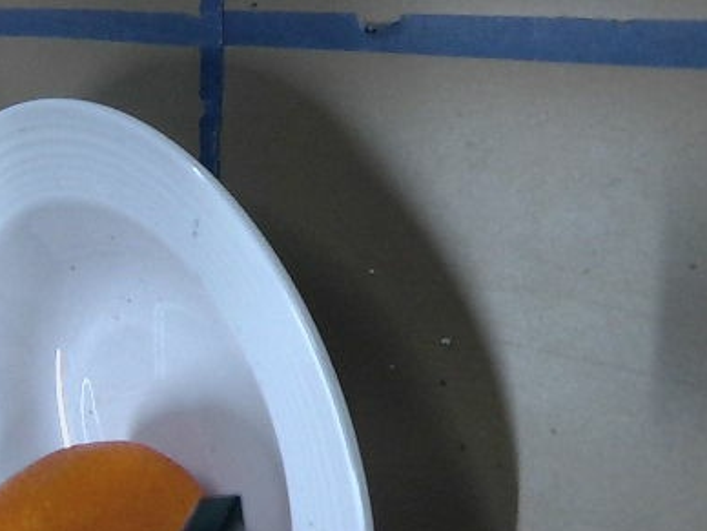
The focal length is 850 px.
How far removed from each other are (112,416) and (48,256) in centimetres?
5.9

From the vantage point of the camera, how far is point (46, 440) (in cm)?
32.5

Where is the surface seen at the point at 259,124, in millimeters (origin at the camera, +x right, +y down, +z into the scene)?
(-27, -40, 244)

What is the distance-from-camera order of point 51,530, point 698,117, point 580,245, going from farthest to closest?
point 51,530, point 580,245, point 698,117

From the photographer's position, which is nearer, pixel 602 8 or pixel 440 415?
pixel 602 8

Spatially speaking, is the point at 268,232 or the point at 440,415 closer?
the point at 440,415

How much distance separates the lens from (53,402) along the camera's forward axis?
12.66 inches

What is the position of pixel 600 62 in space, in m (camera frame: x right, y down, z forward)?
(0.053, -0.044, 0.177)

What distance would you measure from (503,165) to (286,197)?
70mm

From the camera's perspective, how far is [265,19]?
0.775 ft

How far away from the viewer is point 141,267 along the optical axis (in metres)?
0.273

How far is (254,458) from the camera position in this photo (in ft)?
0.856

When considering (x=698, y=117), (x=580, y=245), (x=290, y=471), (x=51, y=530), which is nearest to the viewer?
(x=698, y=117)

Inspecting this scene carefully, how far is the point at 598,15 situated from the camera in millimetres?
176

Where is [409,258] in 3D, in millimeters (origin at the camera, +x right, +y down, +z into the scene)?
(14, -2, 219)

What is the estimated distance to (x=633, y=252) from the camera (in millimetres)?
181

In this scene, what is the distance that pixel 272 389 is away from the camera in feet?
0.698

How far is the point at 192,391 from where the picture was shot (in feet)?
0.900

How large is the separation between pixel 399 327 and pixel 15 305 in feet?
0.502

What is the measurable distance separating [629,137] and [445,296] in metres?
0.063

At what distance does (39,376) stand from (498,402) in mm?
185

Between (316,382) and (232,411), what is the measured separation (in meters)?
0.073

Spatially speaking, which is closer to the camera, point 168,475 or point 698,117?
point 698,117
